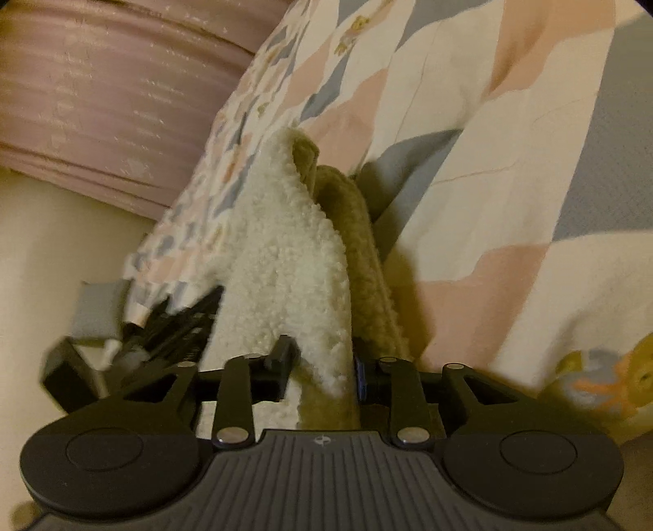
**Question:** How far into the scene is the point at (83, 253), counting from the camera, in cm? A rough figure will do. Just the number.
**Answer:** 161

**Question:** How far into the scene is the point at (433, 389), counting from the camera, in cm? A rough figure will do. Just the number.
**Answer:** 9

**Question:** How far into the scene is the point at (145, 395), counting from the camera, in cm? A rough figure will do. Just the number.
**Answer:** 7

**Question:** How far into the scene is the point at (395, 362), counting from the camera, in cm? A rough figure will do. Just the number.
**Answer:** 10

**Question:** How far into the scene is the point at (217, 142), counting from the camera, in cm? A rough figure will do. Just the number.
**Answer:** 105

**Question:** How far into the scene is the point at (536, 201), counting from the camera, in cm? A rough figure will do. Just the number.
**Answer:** 10

